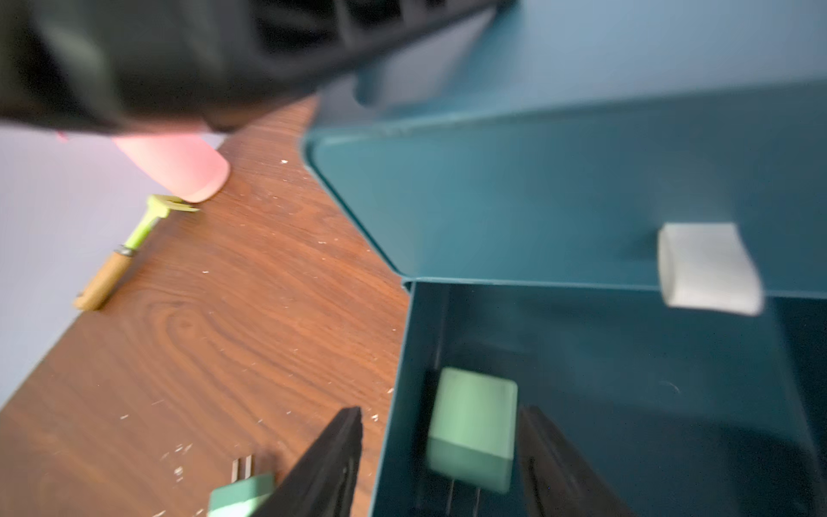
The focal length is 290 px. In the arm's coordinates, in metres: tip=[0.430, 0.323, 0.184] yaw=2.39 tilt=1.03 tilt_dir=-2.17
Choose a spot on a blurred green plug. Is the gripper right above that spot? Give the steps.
Blurred green plug: at (471, 426)
Going straight down, the gripper lands at: (450, 432)
Error right in the picture ≈ 0.010 m
Error up in the picture ≈ 0.002 m
Picture right, in the arm's axes = (cos(yaw), sin(yaw)) = (cos(2.39), sin(2.39)) = (-0.731, 0.683)
Picture up, in the arm's axes = (-sin(yaw), cos(yaw)) = (-0.683, -0.731)
Move = error right × picture right + error up × picture up = 0.010 × (-0.731, 0.683) + 0.002 × (-0.683, -0.731) = (-0.009, 0.005) m
Target = tip + move = (0.430, 0.323) + (-0.009, 0.005) = (0.421, 0.328) m
Length of the move = √((-0.009)² + 0.005²) = 0.010 m
Lined up (within 0.02 m)? 0.010 < 0.02, so yes
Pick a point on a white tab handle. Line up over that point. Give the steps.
White tab handle: at (706, 267)
Going straight down, the gripper lands at: (450, 432)
Error right in the picture ≈ 0.072 m
Error up in the picture ≈ 0.027 m
Picture right, in the arm's axes = (cos(yaw), sin(yaw)) = (cos(2.39), sin(2.39)) = (-0.731, 0.683)
Picture up, in the arm's axes = (-sin(yaw), cos(yaw)) = (-0.683, -0.731)
Move = error right × picture right + error up × picture up = 0.072 × (-0.731, 0.683) + 0.027 × (-0.683, -0.731) = (-0.071, 0.029) m
Target = tip + move = (0.430, 0.323) + (-0.071, 0.029) = (0.359, 0.352) m
Length of the move = √((-0.071)² + 0.029²) = 0.077 m
Lined up to begin with (within 0.02 m)? 0.077 ≥ 0.02, so no
